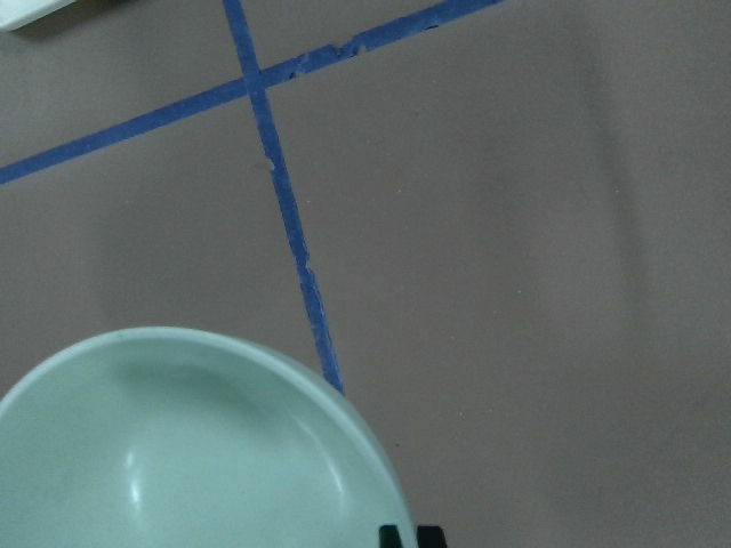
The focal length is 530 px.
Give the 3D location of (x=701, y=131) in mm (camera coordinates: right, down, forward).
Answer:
(151, -63, 237)

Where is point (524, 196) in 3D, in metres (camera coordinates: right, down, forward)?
(0.077, -0.037, 0.259)

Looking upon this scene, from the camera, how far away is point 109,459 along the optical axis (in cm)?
18.9

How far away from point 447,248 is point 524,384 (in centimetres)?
8.1

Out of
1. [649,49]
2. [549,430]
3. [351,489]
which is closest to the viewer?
[351,489]

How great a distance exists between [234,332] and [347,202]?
0.103 meters

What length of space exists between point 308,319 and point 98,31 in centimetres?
20.7

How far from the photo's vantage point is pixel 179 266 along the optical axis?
31.3 centimetres

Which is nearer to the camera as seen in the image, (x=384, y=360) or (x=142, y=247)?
(x=384, y=360)

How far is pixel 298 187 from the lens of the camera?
0.944ft

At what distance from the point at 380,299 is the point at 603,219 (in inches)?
4.62

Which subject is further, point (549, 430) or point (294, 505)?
point (549, 430)

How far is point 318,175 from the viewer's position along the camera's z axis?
284mm

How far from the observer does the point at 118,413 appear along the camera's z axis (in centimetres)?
18.8

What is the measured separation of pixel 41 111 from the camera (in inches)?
12.69

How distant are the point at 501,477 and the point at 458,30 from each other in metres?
0.230

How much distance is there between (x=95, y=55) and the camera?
30.8 cm

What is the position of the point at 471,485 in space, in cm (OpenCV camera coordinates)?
(5.6, 11.6, 28.6)

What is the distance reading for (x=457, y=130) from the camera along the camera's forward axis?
0.263 meters

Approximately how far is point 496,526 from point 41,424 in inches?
8.93

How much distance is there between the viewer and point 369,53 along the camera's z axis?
26.8 cm

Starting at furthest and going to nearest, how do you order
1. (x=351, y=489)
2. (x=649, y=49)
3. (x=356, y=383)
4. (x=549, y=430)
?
(x=356, y=383) > (x=549, y=430) > (x=649, y=49) > (x=351, y=489)

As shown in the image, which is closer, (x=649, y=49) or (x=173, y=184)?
(x=649, y=49)
